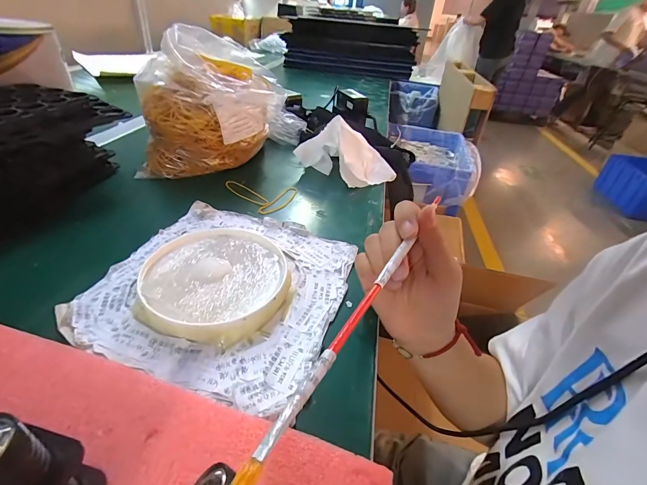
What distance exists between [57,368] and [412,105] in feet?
8.156

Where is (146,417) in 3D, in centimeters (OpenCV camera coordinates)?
(-10.1, 10.0, 18.6)

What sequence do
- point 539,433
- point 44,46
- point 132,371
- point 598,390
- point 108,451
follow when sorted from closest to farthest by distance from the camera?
point 108,451
point 132,371
point 598,390
point 539,433
point 44,46

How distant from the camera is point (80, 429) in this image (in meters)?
0.179

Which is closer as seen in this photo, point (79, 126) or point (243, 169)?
point (79, 126)

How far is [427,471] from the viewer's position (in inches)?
16.87

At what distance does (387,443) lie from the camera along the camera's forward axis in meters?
0.474

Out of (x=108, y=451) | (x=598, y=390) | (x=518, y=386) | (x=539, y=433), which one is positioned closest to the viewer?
(x=108, y=451)

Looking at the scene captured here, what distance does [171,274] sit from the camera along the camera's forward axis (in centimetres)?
27.5

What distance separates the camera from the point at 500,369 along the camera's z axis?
35.4 cm

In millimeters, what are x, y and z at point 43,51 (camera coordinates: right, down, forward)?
(-400, -272, 450)

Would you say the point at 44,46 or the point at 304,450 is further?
the point at 44,46

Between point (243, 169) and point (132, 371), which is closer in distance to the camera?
point (132, 371)

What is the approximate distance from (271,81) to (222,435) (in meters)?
0.488

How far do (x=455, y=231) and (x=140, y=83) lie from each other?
961 mm

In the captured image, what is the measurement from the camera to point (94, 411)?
18.7cm

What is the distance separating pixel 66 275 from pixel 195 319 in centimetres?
24.1

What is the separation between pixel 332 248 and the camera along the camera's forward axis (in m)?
0.339

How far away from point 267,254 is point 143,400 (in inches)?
5.88

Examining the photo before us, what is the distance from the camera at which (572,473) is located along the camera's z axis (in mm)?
209

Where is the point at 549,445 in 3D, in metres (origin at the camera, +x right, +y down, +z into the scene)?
(0.173, 0.155, 0.257)

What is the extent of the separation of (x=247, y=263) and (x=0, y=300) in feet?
0.858

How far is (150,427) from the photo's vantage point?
0.601ft
